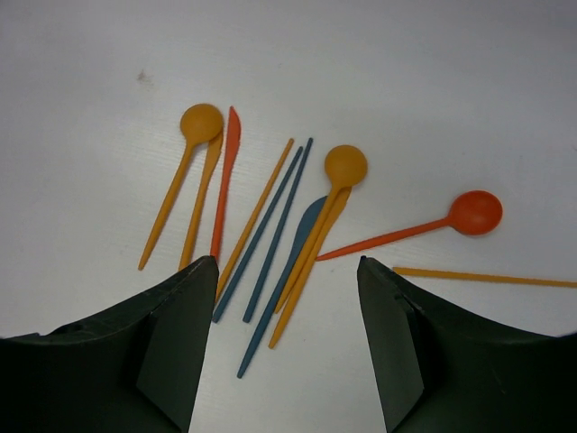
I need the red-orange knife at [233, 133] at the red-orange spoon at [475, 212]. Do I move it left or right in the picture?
right
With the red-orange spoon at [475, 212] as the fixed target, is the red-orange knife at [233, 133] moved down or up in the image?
down
